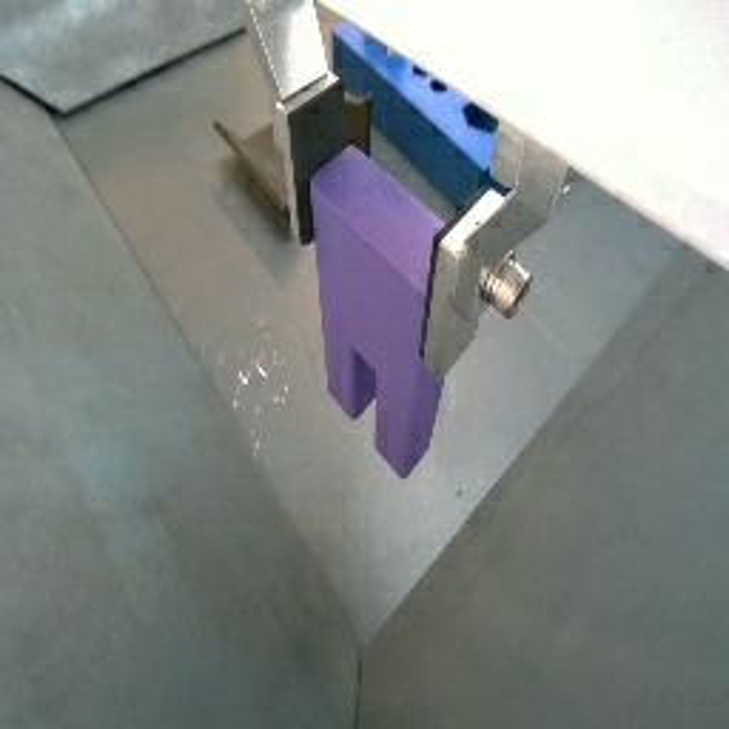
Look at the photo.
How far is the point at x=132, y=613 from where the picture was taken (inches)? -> 7.9
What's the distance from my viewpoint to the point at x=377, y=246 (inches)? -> 5.2
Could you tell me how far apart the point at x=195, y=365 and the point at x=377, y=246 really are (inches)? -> 10.2
